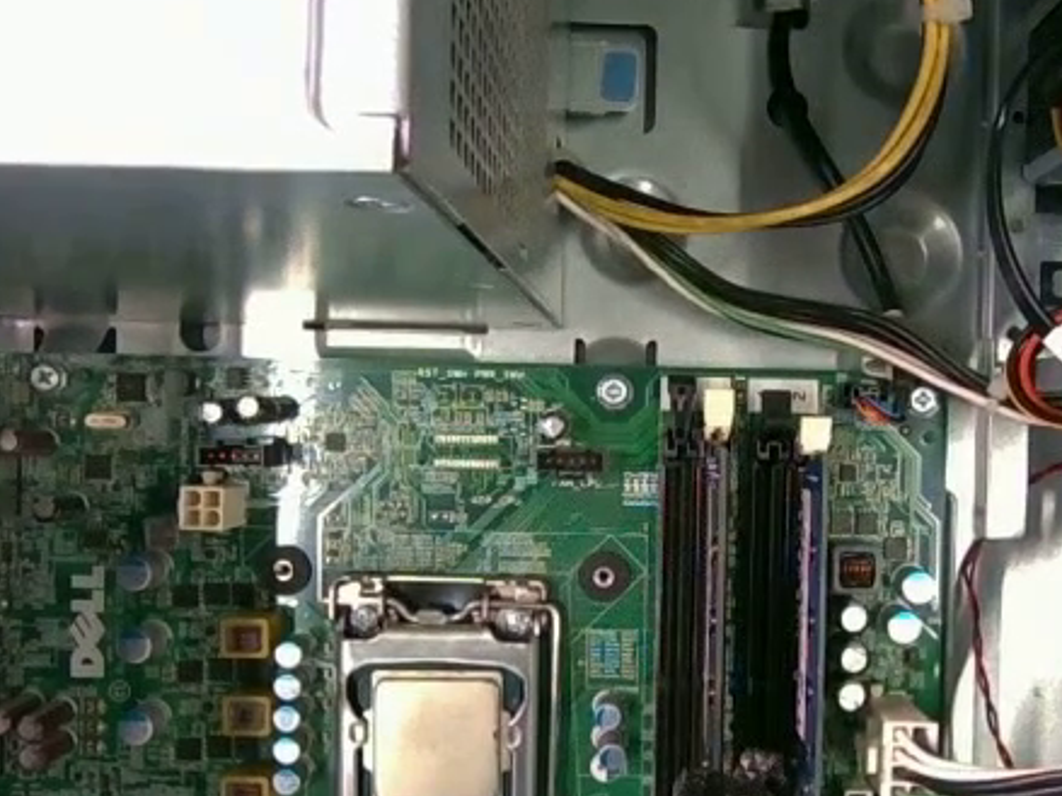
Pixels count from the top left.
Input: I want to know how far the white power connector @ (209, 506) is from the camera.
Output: 8.5 inches
